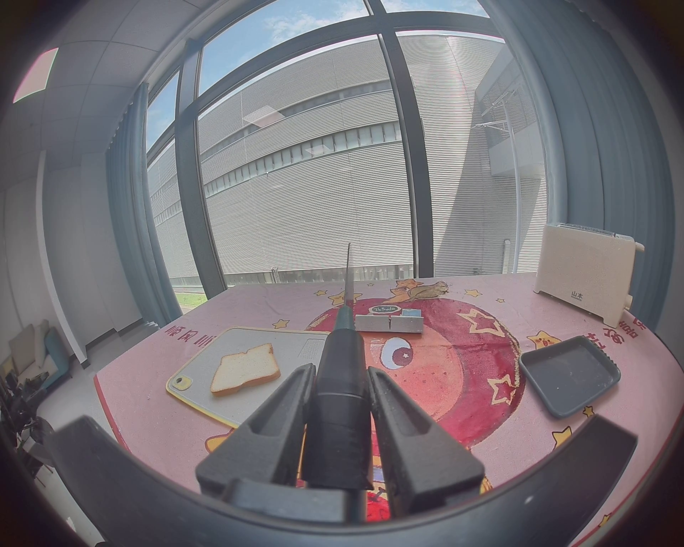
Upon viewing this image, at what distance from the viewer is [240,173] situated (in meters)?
0.976

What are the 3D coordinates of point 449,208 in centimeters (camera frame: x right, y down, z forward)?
(48.3, -28.5, 72.4)

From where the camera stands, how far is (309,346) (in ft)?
0.950

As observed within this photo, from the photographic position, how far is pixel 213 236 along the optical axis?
1215 mm

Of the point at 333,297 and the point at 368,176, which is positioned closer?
the point at 333,297

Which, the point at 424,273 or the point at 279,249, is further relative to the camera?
the point at 279,249

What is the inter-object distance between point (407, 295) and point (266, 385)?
33.8 cm

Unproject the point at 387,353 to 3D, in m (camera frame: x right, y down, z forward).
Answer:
(0.068, 0.118, 0.254)

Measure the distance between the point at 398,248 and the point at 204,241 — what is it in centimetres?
130.9

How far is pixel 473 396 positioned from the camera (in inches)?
6.08

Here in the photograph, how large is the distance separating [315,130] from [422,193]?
2.041ft

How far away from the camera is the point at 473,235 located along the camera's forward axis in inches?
28.81

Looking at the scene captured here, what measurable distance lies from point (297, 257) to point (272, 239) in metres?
0.195

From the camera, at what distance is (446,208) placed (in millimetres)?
727

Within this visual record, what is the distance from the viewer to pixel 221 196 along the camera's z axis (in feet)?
3.529

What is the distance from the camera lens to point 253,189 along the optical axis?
99.2cm

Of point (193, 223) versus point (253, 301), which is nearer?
point (253, 301)

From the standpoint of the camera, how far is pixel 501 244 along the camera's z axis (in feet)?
2.293

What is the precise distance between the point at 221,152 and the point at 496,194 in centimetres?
158.7

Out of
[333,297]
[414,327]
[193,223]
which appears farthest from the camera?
[193,223]

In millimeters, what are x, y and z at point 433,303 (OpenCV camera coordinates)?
(193, 64, 361)

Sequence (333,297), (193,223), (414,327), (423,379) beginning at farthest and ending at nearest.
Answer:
1. (193,223)
2. (333,297)
3. (414,327)
4. (423,379)

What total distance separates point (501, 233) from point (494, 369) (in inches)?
31.92
